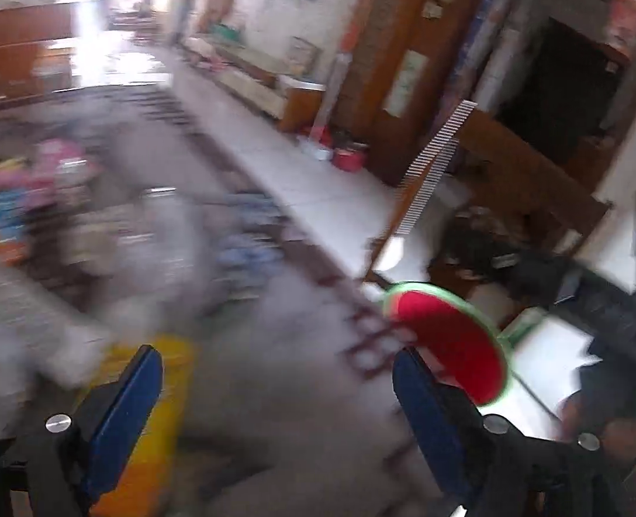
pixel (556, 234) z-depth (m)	1.7
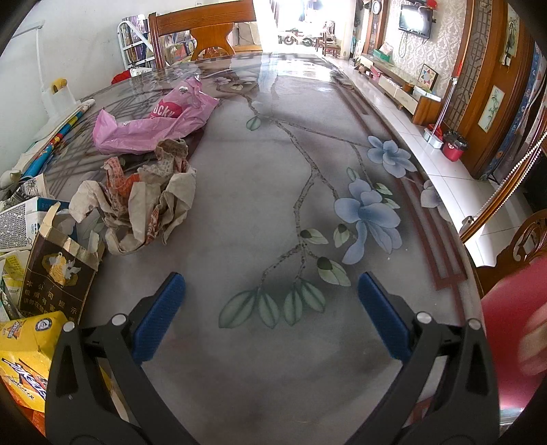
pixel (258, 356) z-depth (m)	0.1
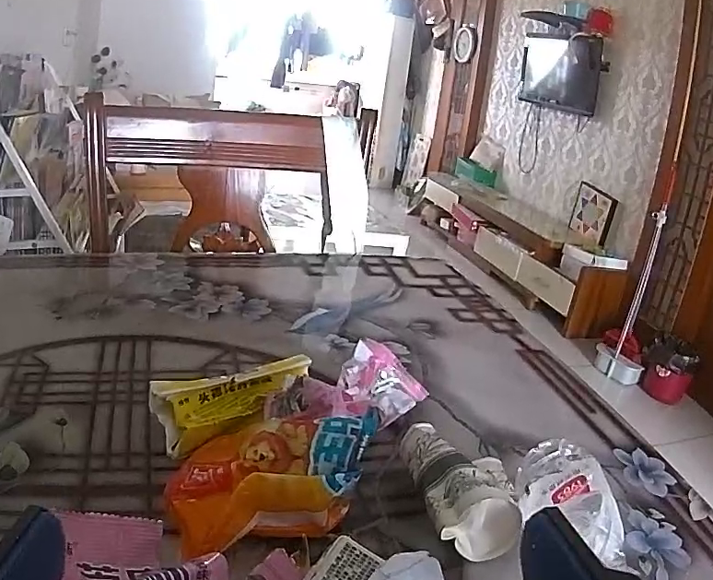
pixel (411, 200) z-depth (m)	4.5
